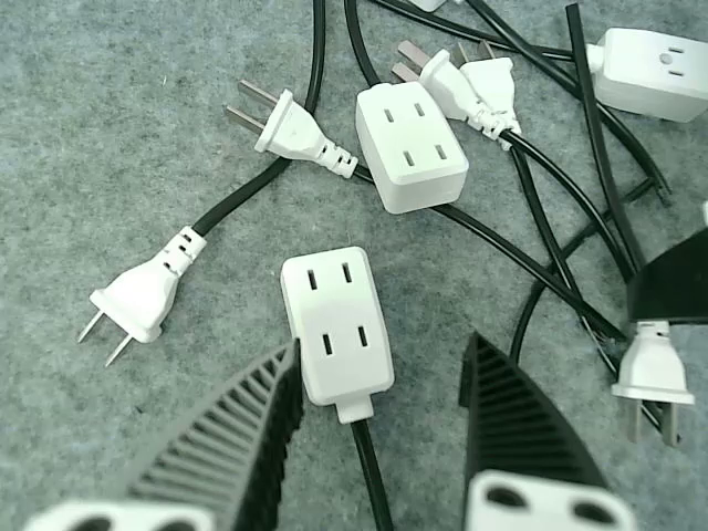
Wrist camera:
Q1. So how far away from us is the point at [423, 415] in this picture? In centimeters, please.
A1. Around 18.3 cm.

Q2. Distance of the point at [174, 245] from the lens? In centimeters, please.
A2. Depth: 16.8 cm.

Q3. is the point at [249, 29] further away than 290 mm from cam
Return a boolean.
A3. False

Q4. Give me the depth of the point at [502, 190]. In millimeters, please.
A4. Somewhere near 199 mm.

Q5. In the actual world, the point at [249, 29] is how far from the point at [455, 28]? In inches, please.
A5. Somewhere around 3.4 in.

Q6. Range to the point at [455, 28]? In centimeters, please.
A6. Its depth is about 21.2 cm.

